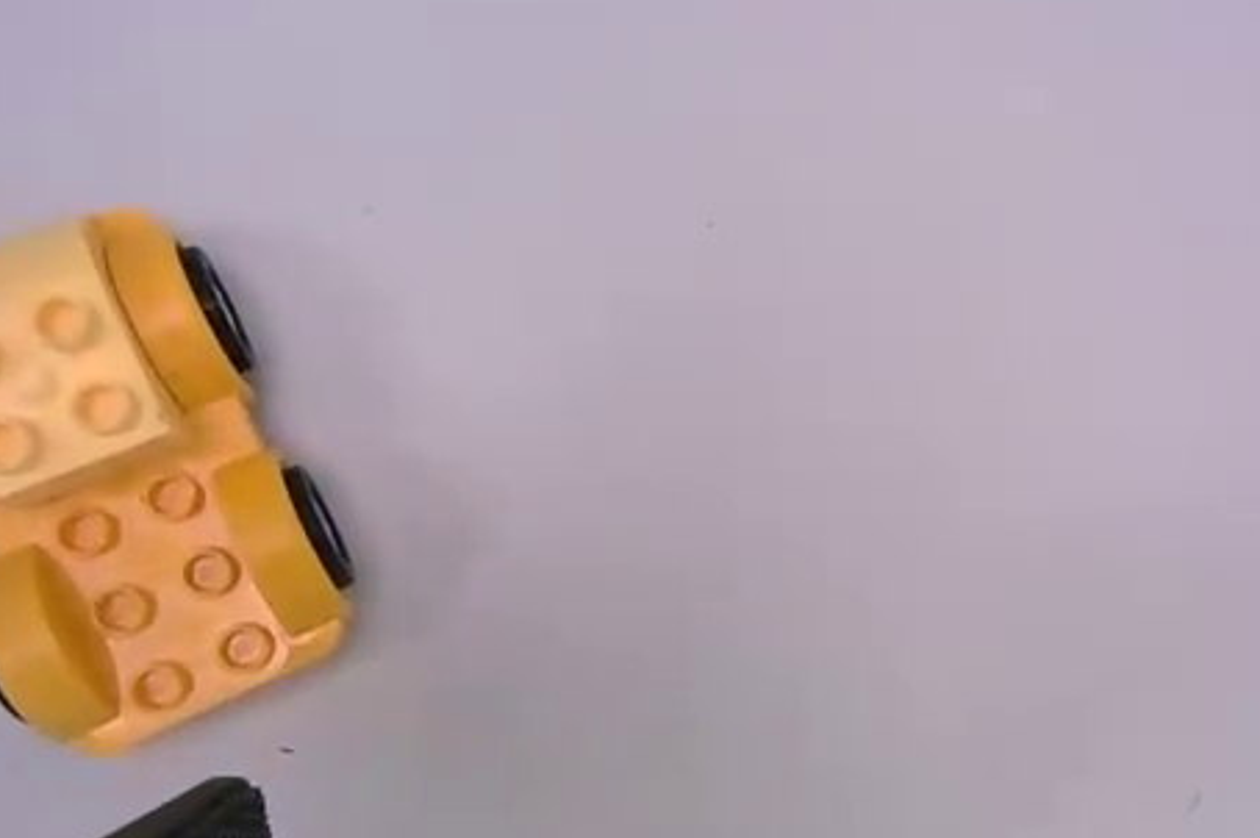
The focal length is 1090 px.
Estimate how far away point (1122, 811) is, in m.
0.28
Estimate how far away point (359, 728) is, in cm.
22.9
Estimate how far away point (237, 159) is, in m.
0.23
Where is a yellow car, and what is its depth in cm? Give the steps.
Pixel: (123, 484)
Edges: (2, 244), (207, 709)
Size in the image = sqrt((207 - 2)^2 + (709 - 244)^2) = 508 px
Real size ≈ 9.1 cm
Depth = focal length * real size / size in the image = 1090 * 9.1 / 508 = 19.5 cm
